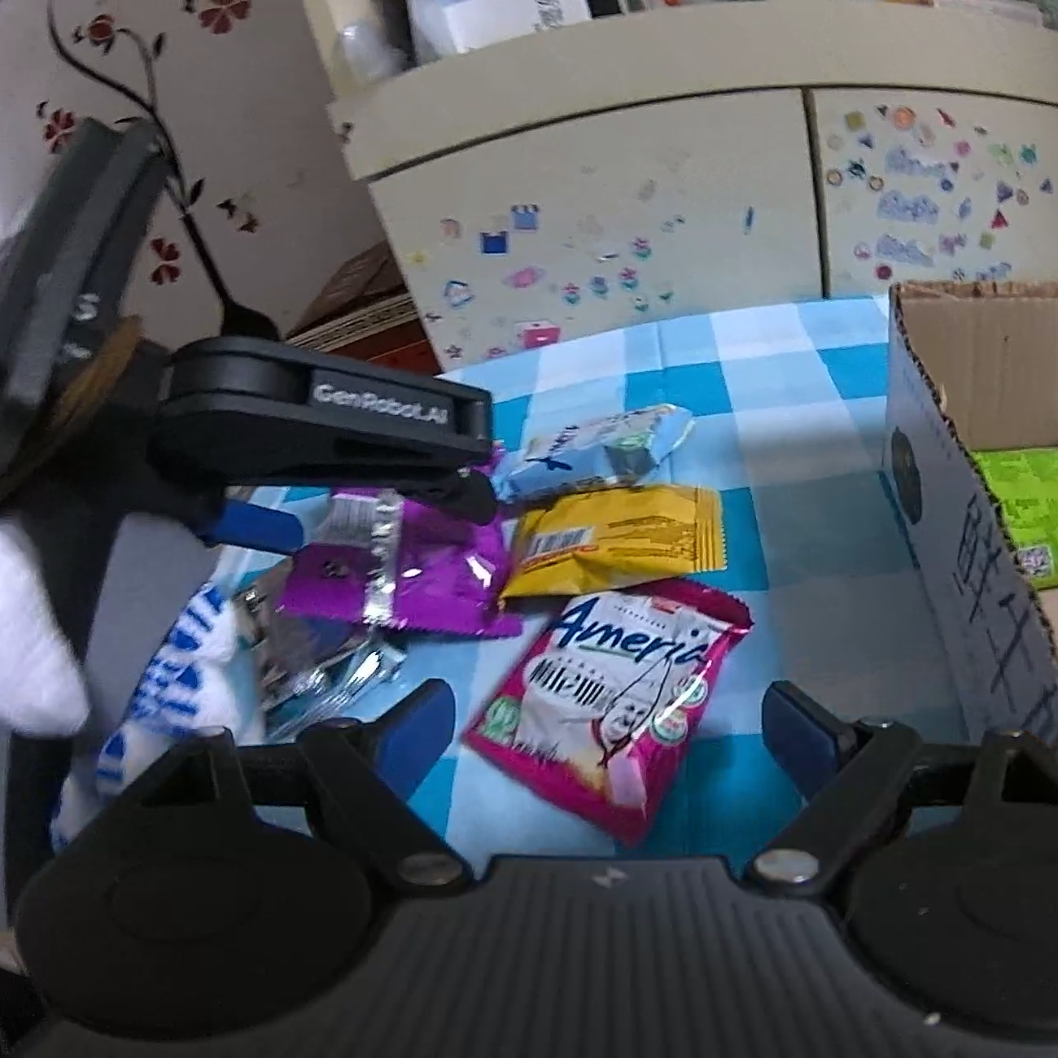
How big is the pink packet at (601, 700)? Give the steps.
Actual size ≈ 8.3 cm
Opposite edges: (545, 801), (669, 580)
Size in pixels = √((669 − 545)² + (801 − 580)²) = 253 px
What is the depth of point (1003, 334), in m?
0.185
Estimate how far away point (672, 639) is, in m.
0.190
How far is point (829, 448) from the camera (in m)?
0.256
